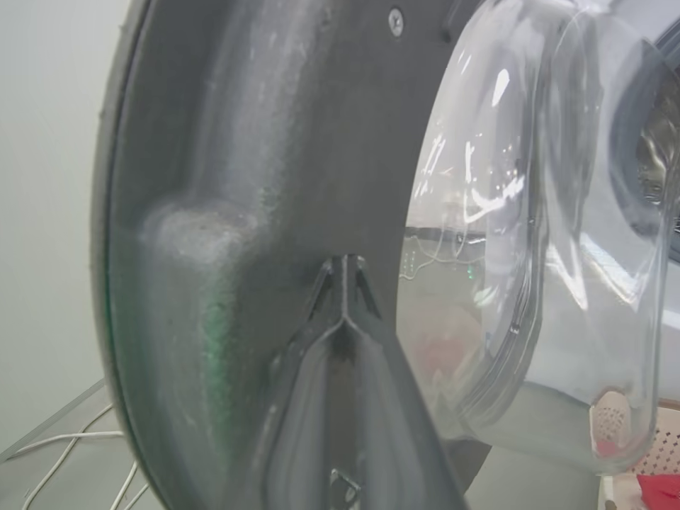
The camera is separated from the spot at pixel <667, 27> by 333 mm.
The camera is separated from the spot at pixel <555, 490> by 520 mm.
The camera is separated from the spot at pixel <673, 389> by 491 mm.
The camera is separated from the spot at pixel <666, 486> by 443 mm.
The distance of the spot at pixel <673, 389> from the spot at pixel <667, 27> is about 492 mm.
